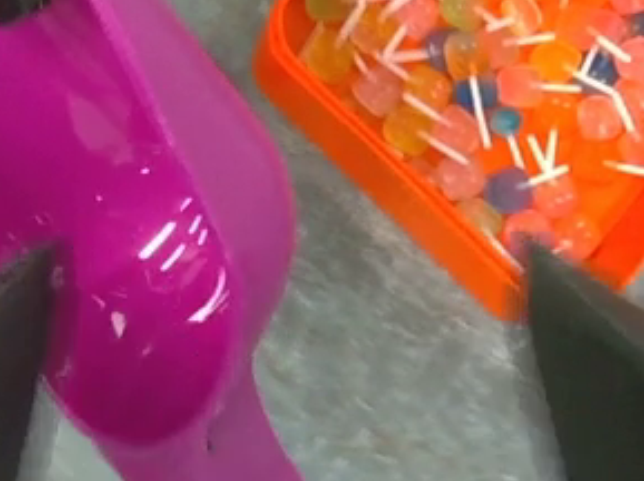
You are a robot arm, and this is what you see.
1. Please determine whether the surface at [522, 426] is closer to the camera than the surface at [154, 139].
no
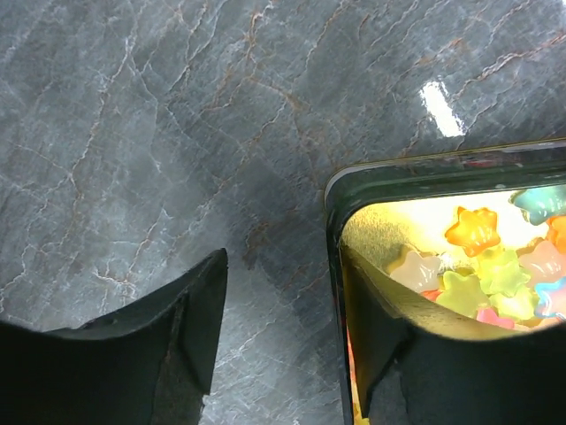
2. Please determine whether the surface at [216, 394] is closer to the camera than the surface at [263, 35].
no
